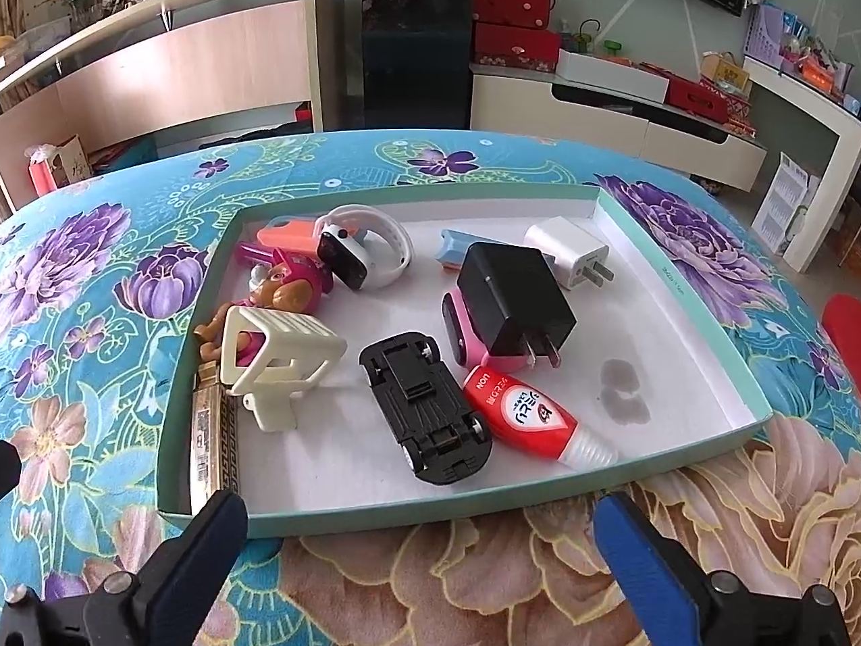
The white charger at column 579, row 254 is the destination. Which way should the black toy car at column 444, row 437 be pushed: left or right?
right

Does the black toy car at column 444, row 437 measure under 2 cm across?
no

Using the white charger at column 579, row 254 as the origin, is the red tube at column 526, row 419 up or down along the image's vertical axis?
down

How far should the red tube at column 526, row 419 move left/right, up/down and forward/back, in the camera's frame, to reach where the black toy car at column 444, row 437 is? (Unit: cm)
left: 3.6; down: 0.6; back: 0.8

